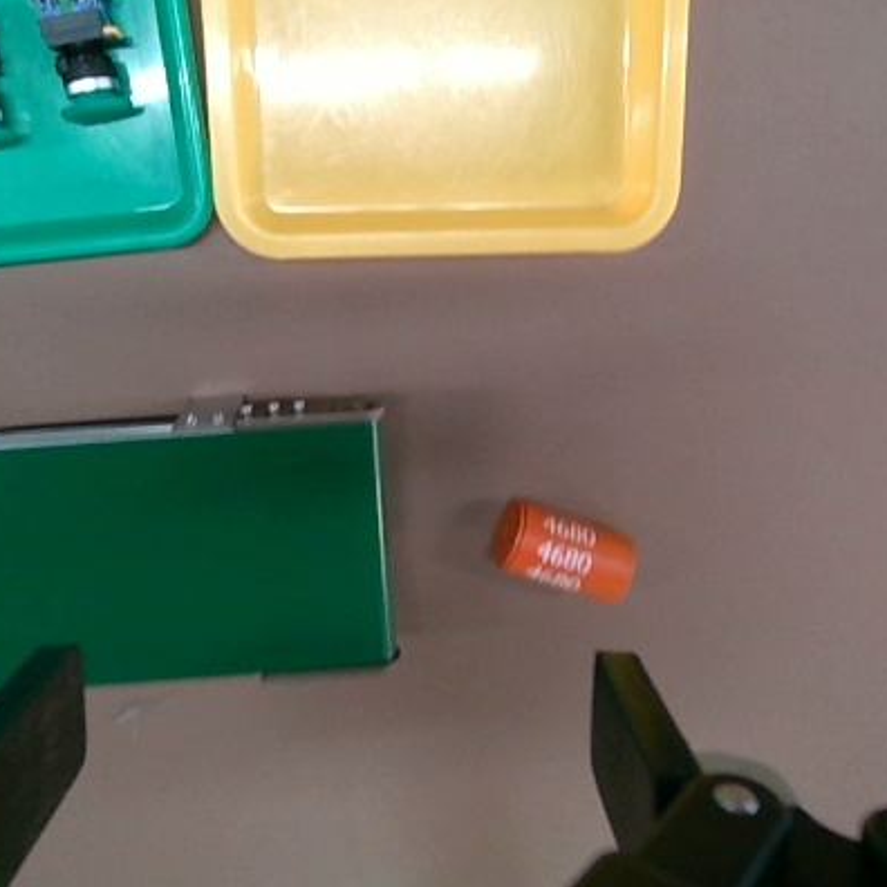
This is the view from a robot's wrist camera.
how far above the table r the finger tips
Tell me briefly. The fingertips are 14.9in off the table.
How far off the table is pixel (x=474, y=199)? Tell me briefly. Measured up from the table, pixel (x=474, y=199) is at 0.0in.
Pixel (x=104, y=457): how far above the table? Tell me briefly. Measured up from the table, pixel (x=104, y=457) is at 2.7in.
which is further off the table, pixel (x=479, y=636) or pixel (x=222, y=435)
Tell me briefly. The one that's higher is pixel (x=222, y=435).
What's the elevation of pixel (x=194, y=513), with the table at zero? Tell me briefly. Measured up from the table, pixel (x=194, y=513) is at 2.7in.
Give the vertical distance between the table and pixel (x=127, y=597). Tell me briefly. Pixel (x=127, y=597) is 2.7in above the table.
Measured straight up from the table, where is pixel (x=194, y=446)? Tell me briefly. Relative to the table, the height of pixel (x=194, y=446) is 2.7in.
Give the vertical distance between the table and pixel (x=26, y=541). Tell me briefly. Relative to the table, the height of pixel (x=26, y=541) is 2.7in.
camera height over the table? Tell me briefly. The lens's height over the table is 20.7in.
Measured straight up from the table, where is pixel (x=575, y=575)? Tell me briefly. Pixel (x=575, y=575) is 1.6in above the table.
